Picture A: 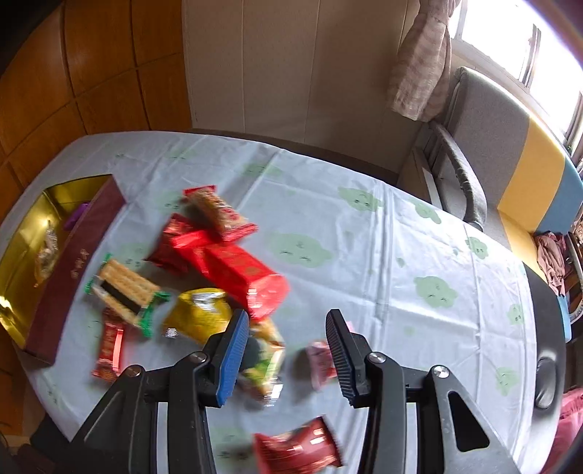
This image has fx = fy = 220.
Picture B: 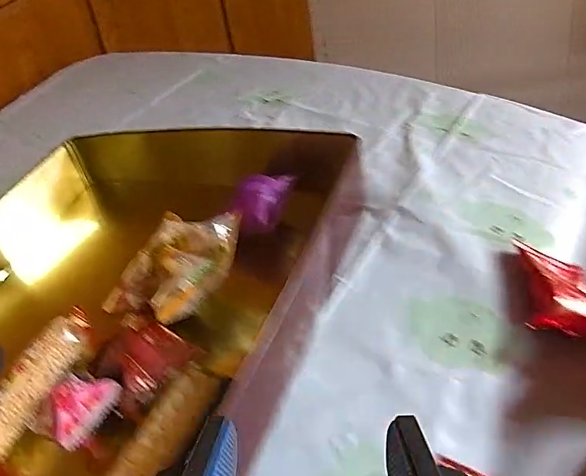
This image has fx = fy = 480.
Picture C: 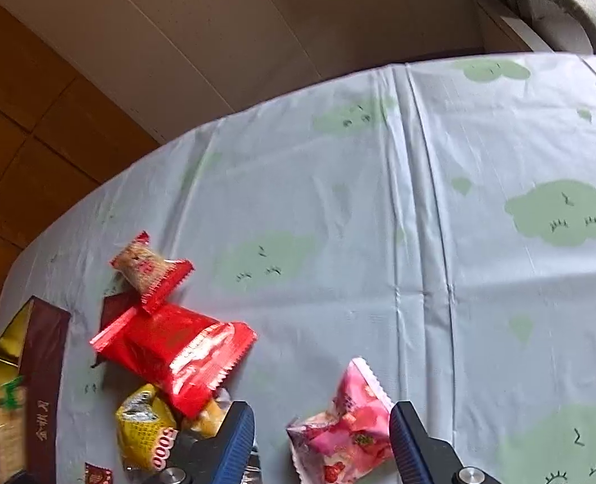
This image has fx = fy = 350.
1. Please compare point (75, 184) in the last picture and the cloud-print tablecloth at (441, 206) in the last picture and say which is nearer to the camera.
The cloud-print tablecloth at (441, 206) in the last picture.
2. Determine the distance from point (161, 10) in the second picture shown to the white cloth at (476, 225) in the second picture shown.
38.6 inches.
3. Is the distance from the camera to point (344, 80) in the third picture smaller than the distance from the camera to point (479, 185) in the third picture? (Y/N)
N.
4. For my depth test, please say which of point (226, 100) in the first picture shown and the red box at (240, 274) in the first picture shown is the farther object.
Point (226, 100) in the first picture shown.
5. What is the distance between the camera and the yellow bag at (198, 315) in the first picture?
6.4 inches.
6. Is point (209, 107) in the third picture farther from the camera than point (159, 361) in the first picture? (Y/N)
Y.
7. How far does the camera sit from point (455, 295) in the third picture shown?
5.9 inches.
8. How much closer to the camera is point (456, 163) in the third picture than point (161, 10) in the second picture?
32.1 inches.
